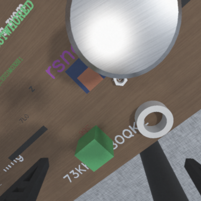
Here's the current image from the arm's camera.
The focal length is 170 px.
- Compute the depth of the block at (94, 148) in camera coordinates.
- Estimated at 0.22 metres.
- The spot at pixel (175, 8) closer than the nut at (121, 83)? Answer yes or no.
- Yes
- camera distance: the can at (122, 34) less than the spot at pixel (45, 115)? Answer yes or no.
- Yes
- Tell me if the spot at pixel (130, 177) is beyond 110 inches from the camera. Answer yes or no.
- No
